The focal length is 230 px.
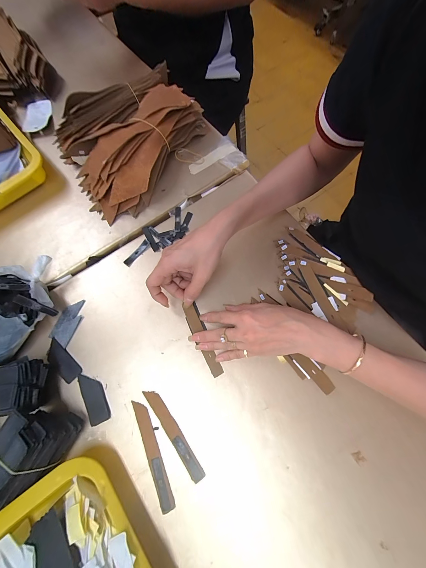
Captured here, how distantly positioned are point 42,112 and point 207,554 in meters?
0.79

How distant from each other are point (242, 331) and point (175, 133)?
1.187 feet

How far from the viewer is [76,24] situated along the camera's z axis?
1.975 feet

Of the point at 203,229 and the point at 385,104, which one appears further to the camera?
the point at 203,229

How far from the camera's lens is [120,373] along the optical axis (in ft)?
1.04

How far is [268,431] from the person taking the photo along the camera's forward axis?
0.959ft

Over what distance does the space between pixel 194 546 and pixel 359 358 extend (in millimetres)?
282

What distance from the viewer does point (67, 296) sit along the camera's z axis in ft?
1.17

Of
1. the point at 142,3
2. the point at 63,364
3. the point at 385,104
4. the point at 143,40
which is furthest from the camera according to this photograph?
the point at 143,40

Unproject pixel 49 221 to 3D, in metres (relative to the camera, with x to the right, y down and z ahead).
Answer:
(-0.282, -0.108, 0.393)

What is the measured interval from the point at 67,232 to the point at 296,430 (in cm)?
45.7

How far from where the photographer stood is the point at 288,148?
136.7cm

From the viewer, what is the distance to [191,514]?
0.27m

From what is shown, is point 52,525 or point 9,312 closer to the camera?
point 52,525

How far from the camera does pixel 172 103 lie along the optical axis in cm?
37.3

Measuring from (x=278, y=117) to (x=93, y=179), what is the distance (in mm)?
1516

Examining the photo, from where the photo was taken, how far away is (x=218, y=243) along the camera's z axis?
0.940ft

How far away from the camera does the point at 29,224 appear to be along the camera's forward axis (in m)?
0.39

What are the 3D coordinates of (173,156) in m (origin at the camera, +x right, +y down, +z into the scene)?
(-0.075, -0.242, 0.431)

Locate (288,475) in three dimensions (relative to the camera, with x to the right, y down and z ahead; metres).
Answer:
(0.091, 0.232, 0.276)

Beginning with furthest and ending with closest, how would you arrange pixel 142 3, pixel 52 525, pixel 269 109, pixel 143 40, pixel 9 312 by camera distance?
1. pixel 269 109
2. pixel 143 40
3. pixel 142 3
4. pixel 9 312
5. pixel 52 525

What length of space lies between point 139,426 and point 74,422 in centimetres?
7.8

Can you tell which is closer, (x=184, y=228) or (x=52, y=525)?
(x=52, y=525)
